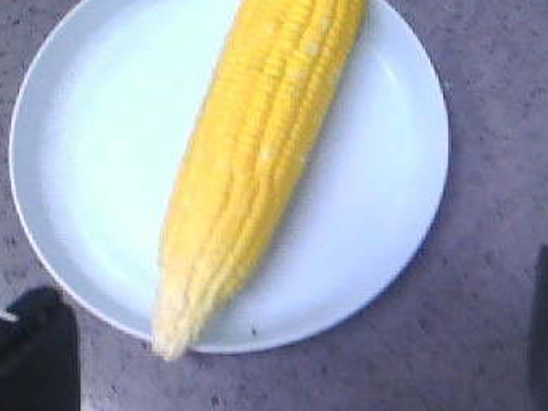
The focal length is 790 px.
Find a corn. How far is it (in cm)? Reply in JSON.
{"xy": [302, 10], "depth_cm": 31.6}
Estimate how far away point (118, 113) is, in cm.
35.1
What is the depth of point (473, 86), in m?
0.364
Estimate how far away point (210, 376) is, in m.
0.317
